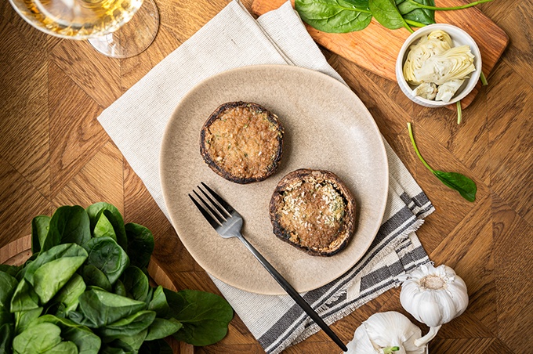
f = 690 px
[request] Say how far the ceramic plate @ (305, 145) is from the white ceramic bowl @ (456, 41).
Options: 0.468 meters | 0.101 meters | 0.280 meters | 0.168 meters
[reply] 0.168 meters
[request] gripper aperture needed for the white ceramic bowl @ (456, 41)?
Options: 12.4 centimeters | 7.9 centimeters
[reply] 7.9 centimeters
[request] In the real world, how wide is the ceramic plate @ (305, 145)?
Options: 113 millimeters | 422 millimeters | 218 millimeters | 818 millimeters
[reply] 218 millimeters
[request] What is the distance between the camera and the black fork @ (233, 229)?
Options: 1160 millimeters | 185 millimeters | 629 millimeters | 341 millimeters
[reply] 629 millimeters
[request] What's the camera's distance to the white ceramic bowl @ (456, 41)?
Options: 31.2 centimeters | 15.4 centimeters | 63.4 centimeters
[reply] 63.4 centimeters
